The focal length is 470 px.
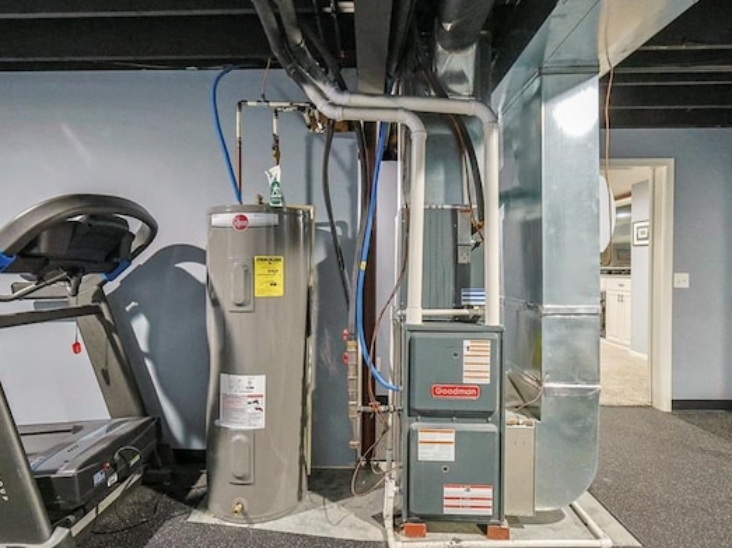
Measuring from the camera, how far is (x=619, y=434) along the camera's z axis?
309 centimetres

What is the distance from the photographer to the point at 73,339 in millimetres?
2531

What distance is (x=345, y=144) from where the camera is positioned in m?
2.49

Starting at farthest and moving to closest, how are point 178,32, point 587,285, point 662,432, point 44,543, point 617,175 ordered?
point 617,175
point 662,432
point 178,32
point 587,285
point 44,543

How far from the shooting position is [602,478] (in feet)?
8.07

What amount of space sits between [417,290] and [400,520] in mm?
991

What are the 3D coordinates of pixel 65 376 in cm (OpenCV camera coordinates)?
(-165, 56, 253)

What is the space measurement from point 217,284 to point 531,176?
4.69 feet

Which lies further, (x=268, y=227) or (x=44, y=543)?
(x=268, y=227)

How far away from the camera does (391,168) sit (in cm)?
279

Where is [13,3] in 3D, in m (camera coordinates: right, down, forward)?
(-1.50, -1.15, 1.96)

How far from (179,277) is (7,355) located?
3.47ft

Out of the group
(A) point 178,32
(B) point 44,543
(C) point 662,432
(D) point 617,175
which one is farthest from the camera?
(D) point 617,175

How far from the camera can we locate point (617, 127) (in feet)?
11.7

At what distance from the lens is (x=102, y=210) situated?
1617 mm

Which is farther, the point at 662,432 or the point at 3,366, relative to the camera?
the point at 662,432

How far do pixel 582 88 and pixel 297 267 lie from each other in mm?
1385

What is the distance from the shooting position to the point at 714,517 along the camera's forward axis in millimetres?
2084

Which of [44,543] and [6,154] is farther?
[6,154]

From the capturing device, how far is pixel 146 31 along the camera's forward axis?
7.56 feet

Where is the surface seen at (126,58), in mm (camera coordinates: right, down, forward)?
(-1202, -1085, 2328)

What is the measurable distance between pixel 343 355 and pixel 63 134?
6.37 feet

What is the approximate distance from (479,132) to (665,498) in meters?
1.91
